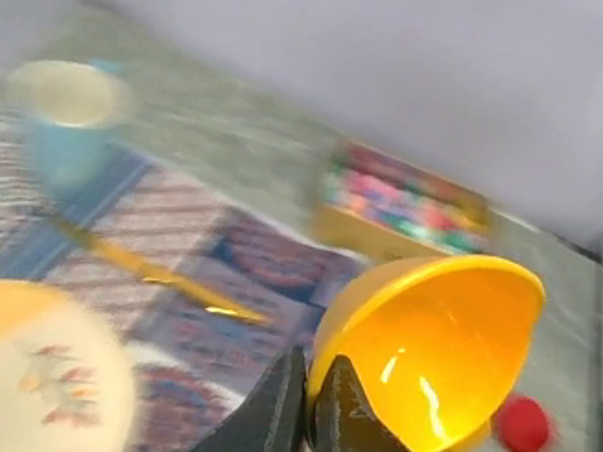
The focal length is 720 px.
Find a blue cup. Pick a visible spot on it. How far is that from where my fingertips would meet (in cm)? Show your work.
Where the fingertips would meet: at (319, 369), depth ≈ 14.9 cm
Blue cup: at (74, 104), depth ≈ 60.4 cm
Ahead = object depth − fingertip depth = 60.4 − 14.9 = 45.5 cm
Right of the fingertips ≈ -22.4 cm
Down from the fingertips ≈ -16.8 cm
Total distance = √(ahead² + right² + down²) = √(45.5² + (-22.4)² + (-16.8)²) = 53.4 cm
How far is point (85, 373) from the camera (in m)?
0.559
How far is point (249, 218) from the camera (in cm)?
73.4
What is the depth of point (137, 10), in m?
0.881
